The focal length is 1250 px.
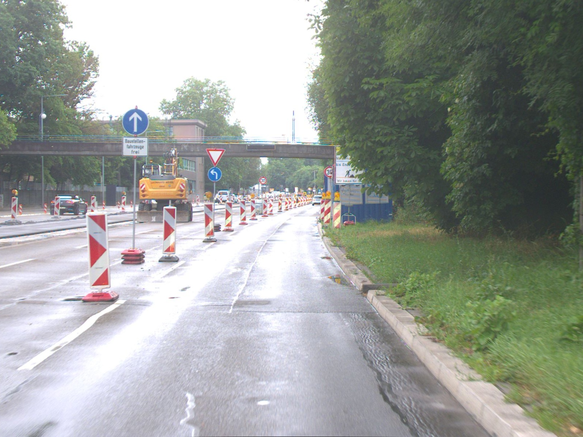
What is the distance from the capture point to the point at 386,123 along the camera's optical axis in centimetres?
2845

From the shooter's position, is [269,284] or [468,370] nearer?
[468,370]

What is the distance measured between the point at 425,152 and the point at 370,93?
2.14 meters

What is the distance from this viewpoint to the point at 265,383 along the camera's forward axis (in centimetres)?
1003

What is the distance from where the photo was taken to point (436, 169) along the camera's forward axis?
27.9 meters

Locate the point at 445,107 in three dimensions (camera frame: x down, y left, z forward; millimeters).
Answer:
(-2294, -3198, 25931)

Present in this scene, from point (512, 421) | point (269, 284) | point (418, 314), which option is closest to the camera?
point (512, 421)

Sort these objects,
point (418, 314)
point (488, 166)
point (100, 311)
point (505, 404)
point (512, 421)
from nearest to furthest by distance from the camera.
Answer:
point (512, 421), point (505, 404), point (418, 314), point (100, 311), point (488, 166)

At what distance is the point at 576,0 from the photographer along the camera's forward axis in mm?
14245

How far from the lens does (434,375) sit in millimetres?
10610

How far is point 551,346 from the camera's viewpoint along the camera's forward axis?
9.58m

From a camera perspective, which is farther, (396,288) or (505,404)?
(396,288)

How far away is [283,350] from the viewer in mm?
12342

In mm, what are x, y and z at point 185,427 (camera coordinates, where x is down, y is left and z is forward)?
(1364, 694, 8204)

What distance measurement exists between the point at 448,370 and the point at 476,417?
1701 millimetres

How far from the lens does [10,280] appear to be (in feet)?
69.6

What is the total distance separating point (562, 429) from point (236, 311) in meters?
9.41

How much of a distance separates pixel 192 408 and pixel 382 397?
4.95 feet

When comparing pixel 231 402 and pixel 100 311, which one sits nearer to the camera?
pixel 231 402

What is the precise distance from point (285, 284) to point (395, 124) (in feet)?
27.3

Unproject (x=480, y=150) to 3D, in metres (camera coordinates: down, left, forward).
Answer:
(-1.21, -3.40, 22.45)

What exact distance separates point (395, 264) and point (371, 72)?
7375mm

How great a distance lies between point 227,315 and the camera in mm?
15753
